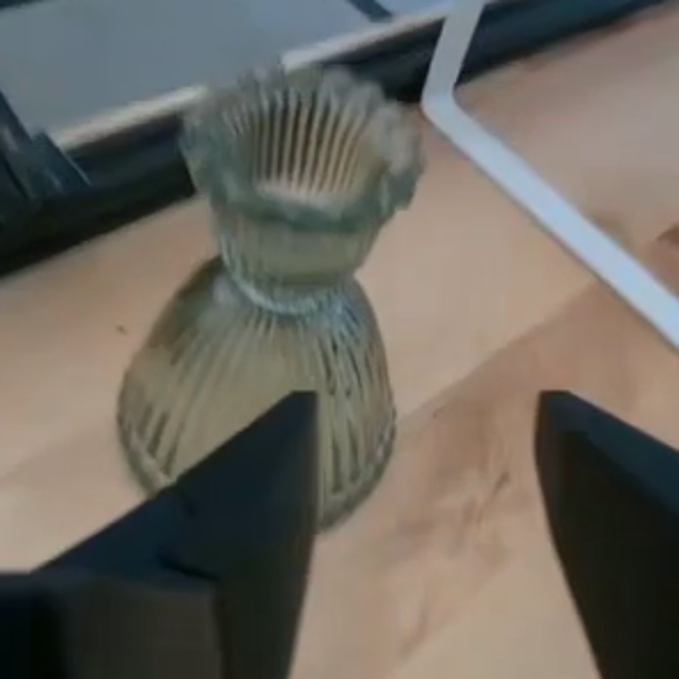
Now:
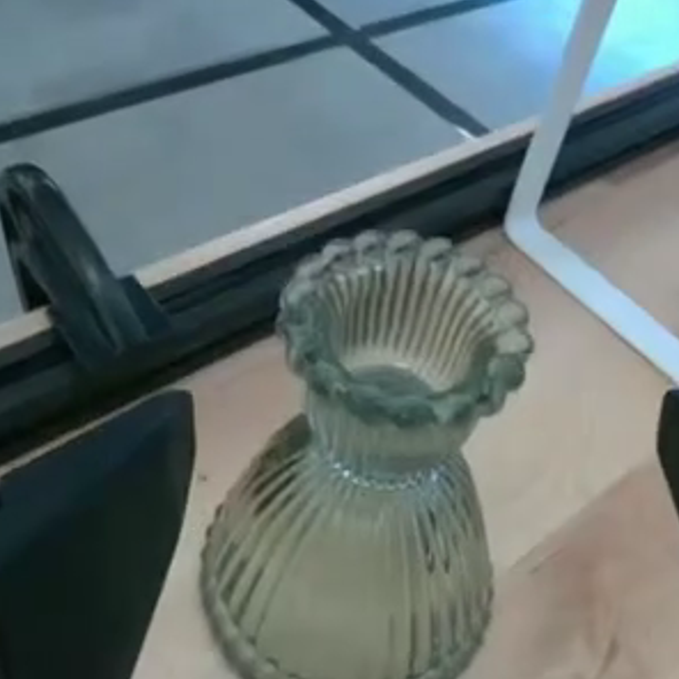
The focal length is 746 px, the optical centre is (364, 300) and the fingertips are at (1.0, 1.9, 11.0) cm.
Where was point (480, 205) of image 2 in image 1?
[397, 83]
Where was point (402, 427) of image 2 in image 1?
[299, 233]
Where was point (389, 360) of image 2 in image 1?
[291, 182]
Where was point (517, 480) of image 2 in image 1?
[422, 338]
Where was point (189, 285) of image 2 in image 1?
[105, 145]
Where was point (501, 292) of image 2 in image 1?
[395, 122]
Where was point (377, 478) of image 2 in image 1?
[281, 299]
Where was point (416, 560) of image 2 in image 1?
[319, 388]
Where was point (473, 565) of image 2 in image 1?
[375, 401]
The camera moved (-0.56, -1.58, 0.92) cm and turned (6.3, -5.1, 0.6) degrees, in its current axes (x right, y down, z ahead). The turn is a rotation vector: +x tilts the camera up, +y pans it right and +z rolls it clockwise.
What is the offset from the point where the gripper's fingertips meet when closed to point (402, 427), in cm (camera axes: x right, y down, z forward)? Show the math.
Match in image 1: (299, 233)
Lens distortion: small
Without the rotation = (299, 233) rotated by (-6.3, 5.1, -0.6) degrees = (365, 316)
Parallax in y = 316 − 427 = -111 px
Pixels from centre = 316 − 300 = 16 px
Depth = (focal length × move down − pixels from centre × move ahead) / parallax = (746 × (-1.58) − 16 × 0.92) / (-111) = (-1178.68 − 14.72) / (-111) = -1193.4 / (-111) = 10.8 cm
Right of the camera = (x − centre x) × depth / focal length = (402 − 364) × 10.8 / 746 = 0.6 cm
Down from the camera = (y − centre y) × depth / focal length = (427 − 300) × 10.8 / 746 = 1.8 cm
From the fingertips = (right, down, depth) − fingertips = (0.6, 1.8, 10.8) − (1.0, 1.9, 11.0) = (-0.4, -0.1, -0.2) cm
Between the fingers? yes
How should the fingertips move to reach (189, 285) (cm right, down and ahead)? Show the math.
Match in image 1: (105, 145)
Lens distortion: small
Without the rotation = (105, 145) rotated by (-6.3, 5.1, -0.6) degrees = (180, 234)
Parallax in y = 234 − 285 = -51 px
Pixels from centre = 234 − 300 = -66 px
Depth = (focal length × move down − pixels from centre × move ahead) / parallax = (746 × (-1.58) − (-66) × 0.92) / (-51) = (-1178.68 − (-60.72)) / (-51) = -1117.96 / (-51) = 21.9 cm
Right of the camera = (x − centre x) × depth / focal length = (189 − 364) × 21.9 / 746 = -5.1 cm
Down from the camera = (y − centre y) × depth / focal length = (285 − 300) × 21.9 / 746 = -0.4 cm
From the fingertips = (right, down, depth) − fingertips = (-5.1, -0.4, 21.9) − (1.0, 1.9, 11.0) = (-6.1, -2.3, 10.9) cm
Between the fingers? no
